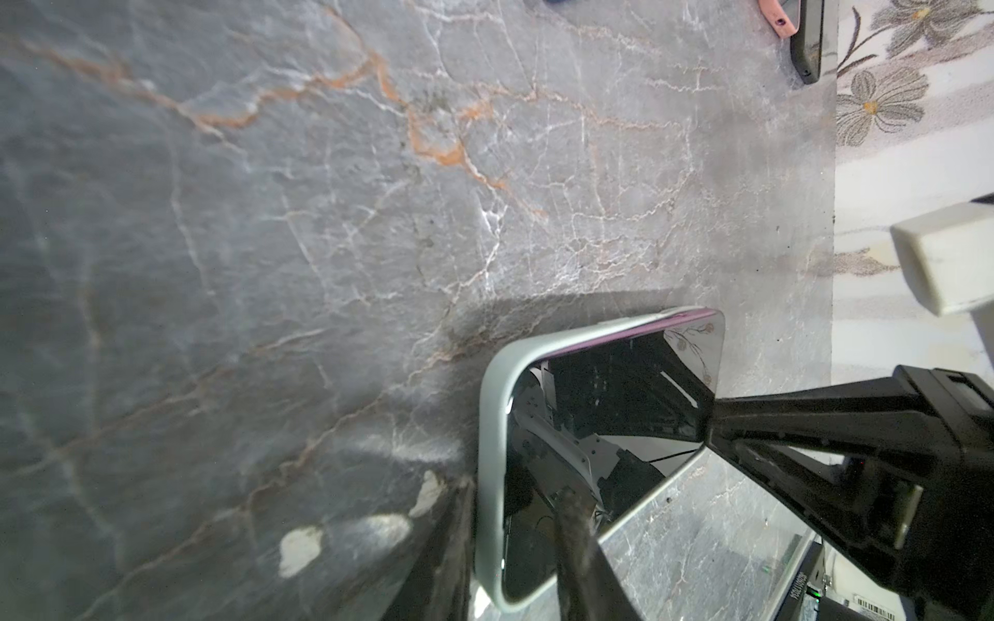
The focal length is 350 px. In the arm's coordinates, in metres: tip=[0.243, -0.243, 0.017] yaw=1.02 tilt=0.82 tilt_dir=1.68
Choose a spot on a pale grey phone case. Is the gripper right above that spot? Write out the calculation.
Pale grey phone case: at (490, 430)
Spot straight below the gripper: (503, 505)
Offset right in the image ≈ -0.003 m
Offset up in the image ≈ 0.020 m
Image right, in the arm's axes = (cos(yaw), sin(yaw)) = (cos(1.02), sin(1.02)) = (0.523, 0.852)
Image up, in the arm's axes = (-sin(yaw), cos(yaw)) = (-0.852, 0.523)
Move = offset right * image right + offset up * image up = -0.003 * (0.523, 0.852) + 0.020 * (-0.852, 0.523) = (-0.019, 0.008) m
Target = tip + move = (0.243, -0.243) + (-0.019, 0.008) = (0.224, -0.235) m
Distance to move = sqrt((-0.019)^2 + 0.008^2) = 0.021 m
Lined up (within 0.02 m)? 0.021 >= 0.02, so no
